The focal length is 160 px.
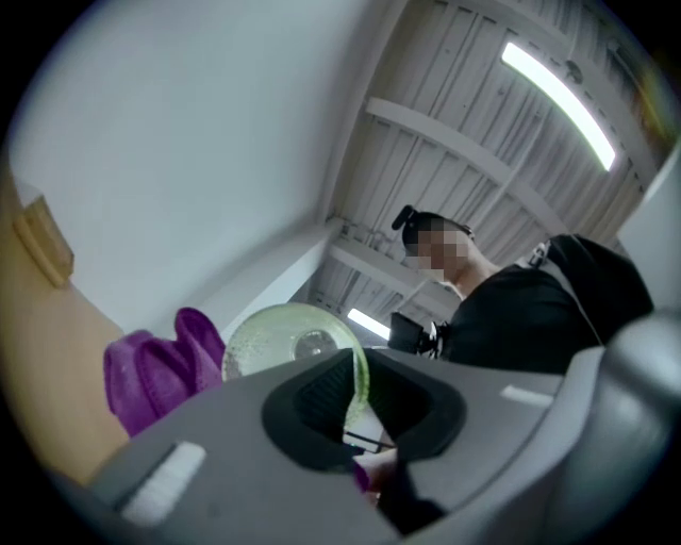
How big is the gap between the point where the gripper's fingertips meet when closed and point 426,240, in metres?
0.37

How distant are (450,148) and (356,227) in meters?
1.28

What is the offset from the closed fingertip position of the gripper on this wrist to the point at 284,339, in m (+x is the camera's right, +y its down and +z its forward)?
(-0.058, 0.002, 0.009)

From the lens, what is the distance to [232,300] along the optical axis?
88.4 cm

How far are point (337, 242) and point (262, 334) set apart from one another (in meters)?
1.88

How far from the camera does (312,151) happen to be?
3.275 ft

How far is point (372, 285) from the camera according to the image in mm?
2439

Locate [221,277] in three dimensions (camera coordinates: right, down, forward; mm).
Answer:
(-812, 46, 889)

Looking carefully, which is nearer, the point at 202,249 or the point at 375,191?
the point at 202,249

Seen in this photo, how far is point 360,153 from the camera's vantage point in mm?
1388

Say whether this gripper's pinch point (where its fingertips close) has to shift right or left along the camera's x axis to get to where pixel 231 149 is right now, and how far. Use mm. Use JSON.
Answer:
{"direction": "left", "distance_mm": 520}

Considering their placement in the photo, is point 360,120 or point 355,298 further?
point 355,298

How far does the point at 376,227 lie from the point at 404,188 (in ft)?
1.79

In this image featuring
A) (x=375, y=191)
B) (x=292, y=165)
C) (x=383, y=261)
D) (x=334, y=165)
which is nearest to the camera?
(x=292, y=165)

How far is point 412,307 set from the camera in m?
2.31

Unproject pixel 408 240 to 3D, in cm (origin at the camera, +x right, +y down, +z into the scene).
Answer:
(17.5, -8.7, 44.2)

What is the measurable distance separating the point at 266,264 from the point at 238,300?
35.3cm

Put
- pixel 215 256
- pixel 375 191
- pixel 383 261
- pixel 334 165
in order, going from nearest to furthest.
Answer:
pixel 215 256
pixel 334 165
pixel 375 191
pixel 383 261

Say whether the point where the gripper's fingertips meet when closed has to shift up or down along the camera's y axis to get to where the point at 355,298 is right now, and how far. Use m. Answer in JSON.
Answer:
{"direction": "down", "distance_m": 0.443}

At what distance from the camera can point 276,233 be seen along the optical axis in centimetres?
120.3

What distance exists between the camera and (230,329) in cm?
81.0

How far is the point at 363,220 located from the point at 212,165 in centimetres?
157.0

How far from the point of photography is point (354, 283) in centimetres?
255.5

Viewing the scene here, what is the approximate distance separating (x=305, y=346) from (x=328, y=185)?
1526 mm

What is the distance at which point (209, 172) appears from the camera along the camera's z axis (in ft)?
1.63

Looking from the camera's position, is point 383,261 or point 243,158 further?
point 383,261

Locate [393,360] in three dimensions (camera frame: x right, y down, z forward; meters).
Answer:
(0.026, 0.051, 0.082)
